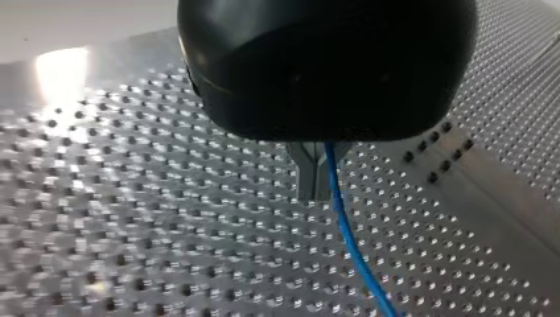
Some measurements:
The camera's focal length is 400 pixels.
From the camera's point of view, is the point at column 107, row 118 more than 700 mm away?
No
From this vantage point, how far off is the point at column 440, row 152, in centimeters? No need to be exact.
43 cm.
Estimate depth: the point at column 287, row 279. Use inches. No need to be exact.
That's 11 in.
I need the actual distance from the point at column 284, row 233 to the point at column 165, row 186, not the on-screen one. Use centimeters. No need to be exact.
Straight line: 9 cm.
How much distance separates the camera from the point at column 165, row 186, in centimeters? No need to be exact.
About 29 cm.
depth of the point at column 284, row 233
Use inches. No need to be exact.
Maybe 12 in.
